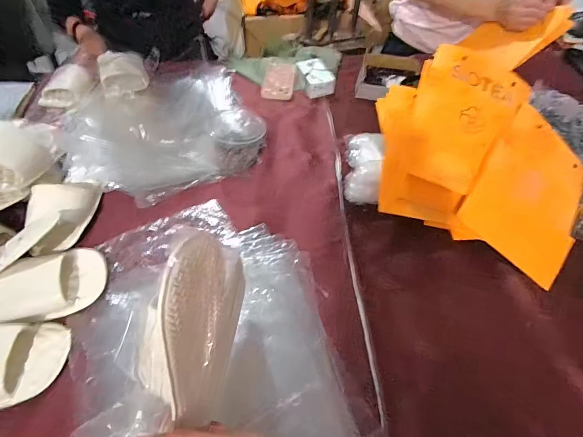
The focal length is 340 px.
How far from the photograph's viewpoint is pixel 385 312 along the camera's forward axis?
20.55 inches

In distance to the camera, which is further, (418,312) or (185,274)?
(418,312)

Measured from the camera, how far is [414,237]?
60.4 centimetres

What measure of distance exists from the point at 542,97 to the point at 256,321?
828mm

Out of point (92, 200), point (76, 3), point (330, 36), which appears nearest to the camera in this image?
point (92, 200)

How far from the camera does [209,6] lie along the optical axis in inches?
50.91

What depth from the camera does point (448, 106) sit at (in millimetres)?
651

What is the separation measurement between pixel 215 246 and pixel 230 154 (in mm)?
426

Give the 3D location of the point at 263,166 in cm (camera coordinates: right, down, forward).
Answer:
(-6.0, -11.1, 73.7)

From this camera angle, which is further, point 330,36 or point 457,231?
point 330,36

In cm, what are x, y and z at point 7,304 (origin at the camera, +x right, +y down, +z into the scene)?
(-41.3, 12.6, 48.8)

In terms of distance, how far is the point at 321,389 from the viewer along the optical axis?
45.7 centimetres

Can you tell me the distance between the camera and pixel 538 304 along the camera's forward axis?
1.881 ft

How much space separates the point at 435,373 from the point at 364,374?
9.9cm

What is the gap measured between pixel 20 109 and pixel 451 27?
1293 mm

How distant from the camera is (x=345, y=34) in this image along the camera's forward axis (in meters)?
1.467

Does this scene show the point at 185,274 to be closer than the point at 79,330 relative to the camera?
Yes

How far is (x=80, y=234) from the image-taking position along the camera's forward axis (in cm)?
61.5

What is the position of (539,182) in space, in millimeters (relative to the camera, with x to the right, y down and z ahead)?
(436, -62, 607)

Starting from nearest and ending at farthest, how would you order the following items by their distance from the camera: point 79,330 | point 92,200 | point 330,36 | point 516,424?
point 516,424 → point 79,330 → point 92,200 → point 330,36

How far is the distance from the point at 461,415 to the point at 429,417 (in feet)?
0.132

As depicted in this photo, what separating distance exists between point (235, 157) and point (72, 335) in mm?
428

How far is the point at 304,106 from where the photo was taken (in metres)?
0.889
